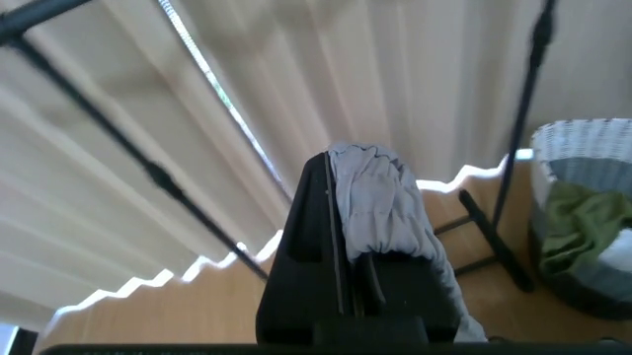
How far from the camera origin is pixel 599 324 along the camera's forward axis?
89.0 centimetres

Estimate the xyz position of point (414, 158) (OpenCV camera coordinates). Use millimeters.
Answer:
(368, -62, 1150)

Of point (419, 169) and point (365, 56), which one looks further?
point (419, 169)

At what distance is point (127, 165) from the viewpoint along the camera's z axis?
899 mm

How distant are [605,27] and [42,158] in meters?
1.548

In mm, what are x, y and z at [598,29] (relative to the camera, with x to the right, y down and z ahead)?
(772, -391, 859)

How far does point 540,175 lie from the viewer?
774mm

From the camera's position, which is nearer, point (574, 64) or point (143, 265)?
point (574, 64)

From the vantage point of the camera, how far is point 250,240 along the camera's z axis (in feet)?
4.142

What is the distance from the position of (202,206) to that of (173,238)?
11.92 inches

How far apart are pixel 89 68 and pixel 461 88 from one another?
909mm

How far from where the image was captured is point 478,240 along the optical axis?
1.125 metres

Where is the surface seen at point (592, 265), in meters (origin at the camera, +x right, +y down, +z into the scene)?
(0.629, 0.203, 0.712)

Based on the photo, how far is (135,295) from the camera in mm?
1435

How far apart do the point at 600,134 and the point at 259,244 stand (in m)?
1.128

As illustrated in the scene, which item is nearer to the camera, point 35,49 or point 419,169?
point 35,49

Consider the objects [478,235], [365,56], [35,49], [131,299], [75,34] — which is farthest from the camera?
[131,299]

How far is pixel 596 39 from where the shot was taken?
0.886 metres

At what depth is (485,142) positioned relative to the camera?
112.0cm

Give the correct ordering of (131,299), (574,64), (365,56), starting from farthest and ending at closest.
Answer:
(131,299)
(574,64)
(365,56)

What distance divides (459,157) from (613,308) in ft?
1.911

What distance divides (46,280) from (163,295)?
0.437 m

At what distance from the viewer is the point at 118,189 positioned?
1008mm
